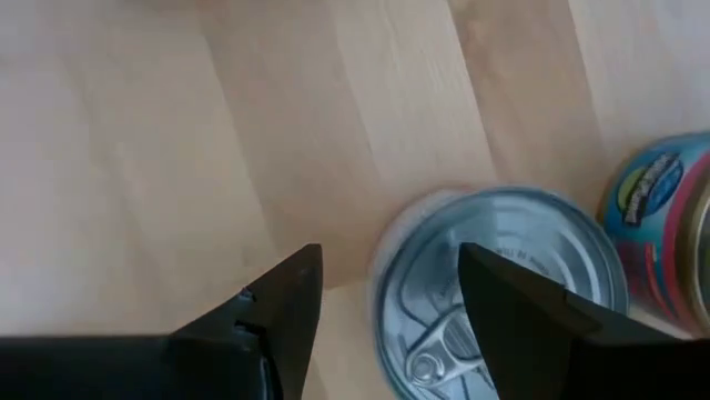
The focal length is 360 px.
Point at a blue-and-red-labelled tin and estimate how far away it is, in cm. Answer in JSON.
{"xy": [655, 218], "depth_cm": 12.4}
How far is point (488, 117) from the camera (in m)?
0.144
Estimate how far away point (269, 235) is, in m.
0.140
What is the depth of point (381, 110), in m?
0.140
